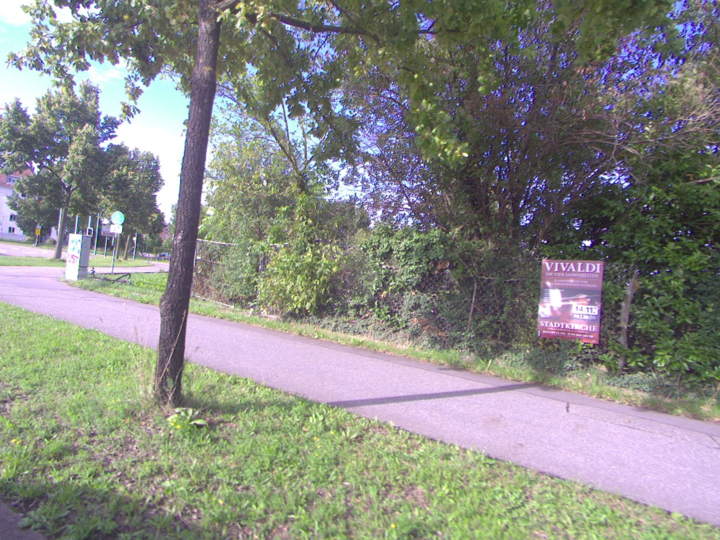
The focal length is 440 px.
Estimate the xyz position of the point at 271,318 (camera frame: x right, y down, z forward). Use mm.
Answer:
(-1931, 1029, 9589)

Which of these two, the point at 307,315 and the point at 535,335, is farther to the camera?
the point at 307,315

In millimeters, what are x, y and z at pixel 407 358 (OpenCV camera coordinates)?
(783, 1417, 7342)

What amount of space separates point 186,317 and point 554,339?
5522mm

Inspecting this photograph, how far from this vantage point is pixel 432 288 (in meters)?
8.33

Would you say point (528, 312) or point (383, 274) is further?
point (383, 274)

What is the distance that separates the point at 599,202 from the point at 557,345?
2688mm

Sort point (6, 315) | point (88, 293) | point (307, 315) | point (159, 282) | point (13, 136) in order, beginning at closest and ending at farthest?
point (6, 315) < point (307, 315) < point (88, 293) < point (159, 282) < point (13, 136)

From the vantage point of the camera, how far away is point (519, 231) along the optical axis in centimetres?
796

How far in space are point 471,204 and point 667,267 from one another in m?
3.15

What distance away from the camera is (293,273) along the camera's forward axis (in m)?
9.20

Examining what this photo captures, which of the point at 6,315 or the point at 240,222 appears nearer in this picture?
the point at 6,315

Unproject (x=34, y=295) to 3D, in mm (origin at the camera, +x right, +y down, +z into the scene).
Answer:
(-7624, 585, 10097)

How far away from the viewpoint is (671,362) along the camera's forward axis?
20.1 ft

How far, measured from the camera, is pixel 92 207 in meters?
27.4

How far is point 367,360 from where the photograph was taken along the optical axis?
695cm

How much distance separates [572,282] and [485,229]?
156cm

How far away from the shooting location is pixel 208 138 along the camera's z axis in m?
3.72

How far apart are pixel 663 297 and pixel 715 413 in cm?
152

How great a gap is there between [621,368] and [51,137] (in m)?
27.2

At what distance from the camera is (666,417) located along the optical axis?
5.46 m

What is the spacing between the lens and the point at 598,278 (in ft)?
22.1

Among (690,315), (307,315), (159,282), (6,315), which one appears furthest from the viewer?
(159,282)
